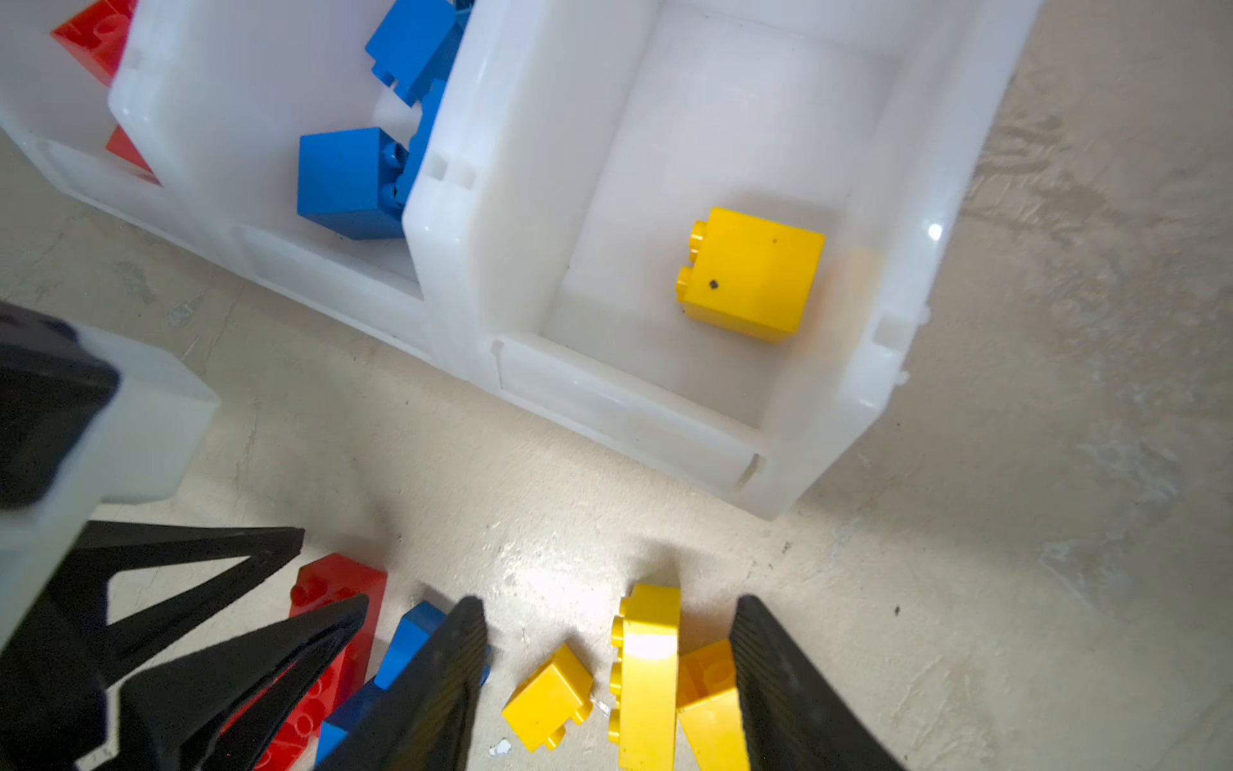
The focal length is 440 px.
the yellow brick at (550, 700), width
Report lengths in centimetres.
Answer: 2.1
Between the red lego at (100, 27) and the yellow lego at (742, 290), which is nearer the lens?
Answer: yellow lego
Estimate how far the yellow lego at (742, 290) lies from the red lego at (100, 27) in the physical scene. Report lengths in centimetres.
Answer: 26.9
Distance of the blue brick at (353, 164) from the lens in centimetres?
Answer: 17.7
